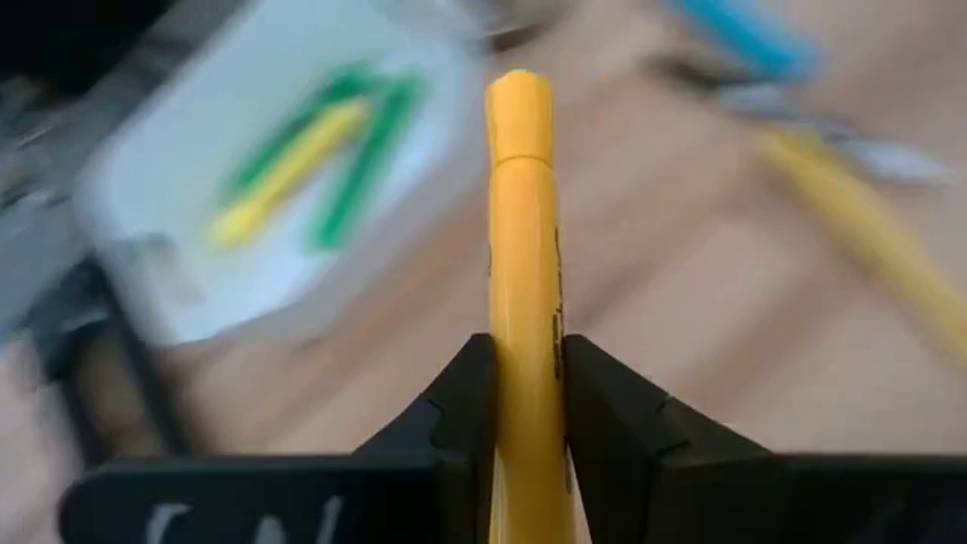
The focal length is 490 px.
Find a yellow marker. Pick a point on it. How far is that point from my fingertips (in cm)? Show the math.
Where the fingertips would meet: pixel (533, 362), depth ~ 11.0 cm
Yellow marker: pixel (532, 519), depth ~ 9.2 cm
Ahead = object depth - fingertip depth = 9.2 - 11.0 = -1.8 cm
Right of the fingertips ~ -0.2 cm
Down from the fingertips ~ 2.7 cm
Total distance = sqrt(ahead**2 + right**2 + down**2) = sqrt((-1.8)**2 + (-0.2)**2 + 2.7**2) = 3.3 cm
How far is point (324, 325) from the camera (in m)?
0.283
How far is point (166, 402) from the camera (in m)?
0.296
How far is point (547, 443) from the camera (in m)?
0.094
